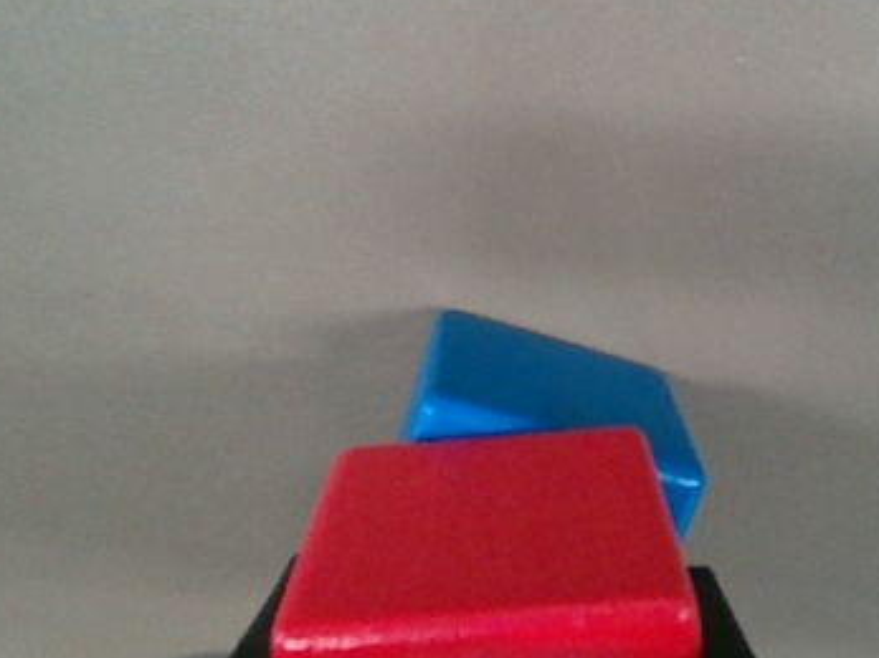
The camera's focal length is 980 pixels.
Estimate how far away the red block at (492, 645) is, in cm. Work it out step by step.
Actual span ≈ 5.1 cm
Endpoints: (272, 645), (700, 645)
Span in the image = 700 - 272 = 428 px
Depth = focal length × actual span / span in the image = 980 × 5.1 / 428 = 11.7 cm
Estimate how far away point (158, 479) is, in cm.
20.6
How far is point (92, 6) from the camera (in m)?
0.18
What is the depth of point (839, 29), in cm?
19.1
